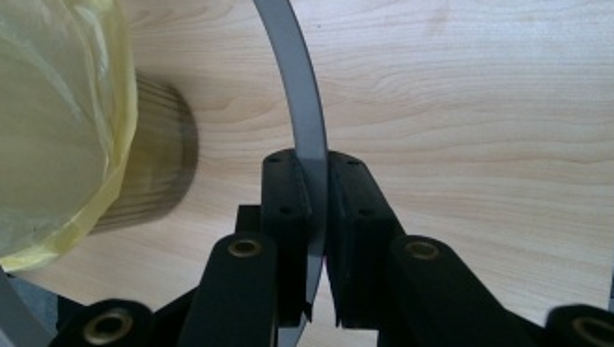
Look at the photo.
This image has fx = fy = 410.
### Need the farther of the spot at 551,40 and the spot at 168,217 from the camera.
The spot at 168,217

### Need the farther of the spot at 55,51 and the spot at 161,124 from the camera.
The spot at 161,124

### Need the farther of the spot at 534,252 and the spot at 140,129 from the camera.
The spot at 140,129

